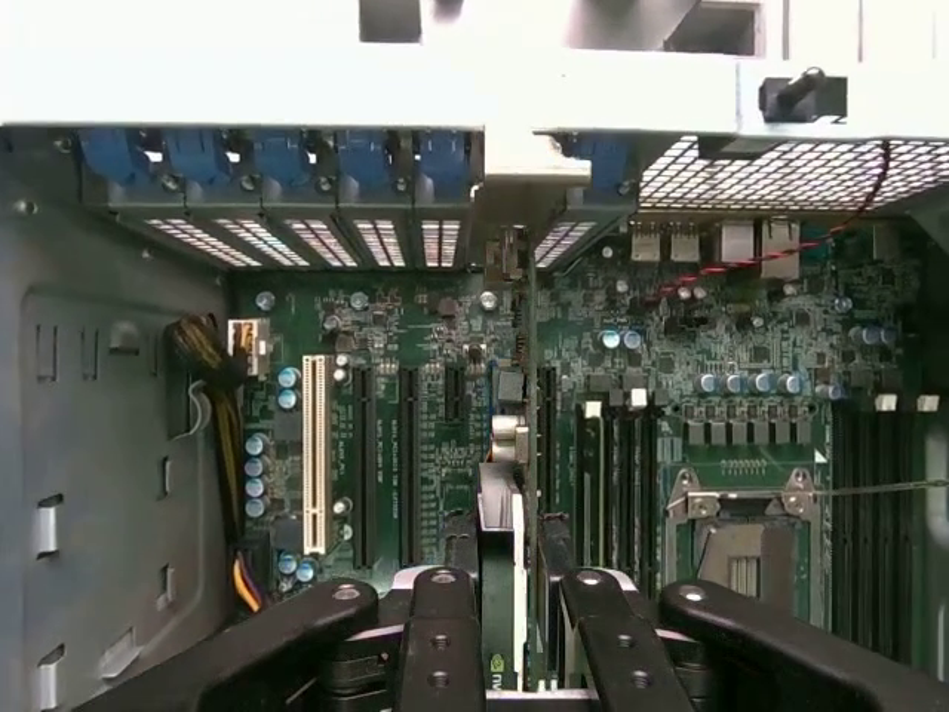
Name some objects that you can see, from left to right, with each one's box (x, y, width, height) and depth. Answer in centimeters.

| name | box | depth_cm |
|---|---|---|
| blue plastic latch | [79, 128, 71, 59] | 14.3 |
| blue plastic latch | [163, 129, 68, 56] | 14.3 |
| green computer motherboard | [231, 234, 687, 404] | 27.2 |
| blue plastic latch | [251, 131, 60, 56] | 14.4 |
| beige PCI slot | [302, 356, 30, 199] | 25.2 |
| blue plastic latch | [337, 131, 54, 65] | 14.5 |
| black PCIe slot | [351, 366, 27, 202] | 26.1 |
| black PCIe slot | [397, 368, 26, 199] | 26.0 |
| blue plastic latch | [418, 131, 51, 69] | 14.7 |
| black PCIe slot | [443, 365, 24, 58] | 25.8 |
| black PCIe slot | [537, 366, 21, 147] | 26.1 |
| blue plastic latch | [569, 134, 61, 65] | 14.7 |
| black PCIe slot | [636, 408, 22, 191] | 26.5 |

